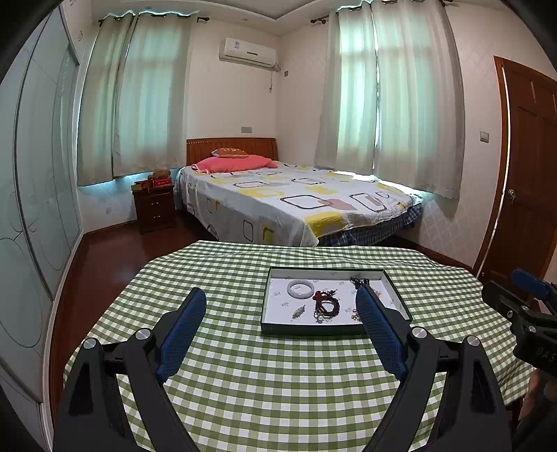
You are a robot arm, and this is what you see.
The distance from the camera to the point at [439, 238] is 157.0 centimetres.
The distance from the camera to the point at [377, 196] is 141.7 centimetres.
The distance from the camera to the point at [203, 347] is 35.0 centimetres.
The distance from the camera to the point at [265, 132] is 292.2 centimetres.
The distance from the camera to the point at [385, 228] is 127.1 centimetres.
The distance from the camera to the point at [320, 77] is 211.7 centimetres.
